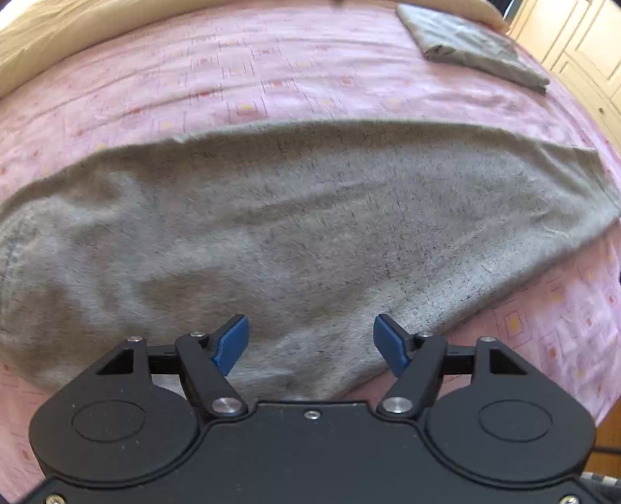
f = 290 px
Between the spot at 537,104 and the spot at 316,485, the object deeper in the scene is the spot at 537,104.
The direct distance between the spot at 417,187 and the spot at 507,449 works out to 218 millimetres.
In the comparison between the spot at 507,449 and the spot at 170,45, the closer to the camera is the spot at 507,449.
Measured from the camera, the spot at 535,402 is 50 millimetres away.
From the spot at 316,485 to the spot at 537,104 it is 584 millimetres.
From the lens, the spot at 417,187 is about 229 millimetres away.
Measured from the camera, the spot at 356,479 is 40 millimetres away.
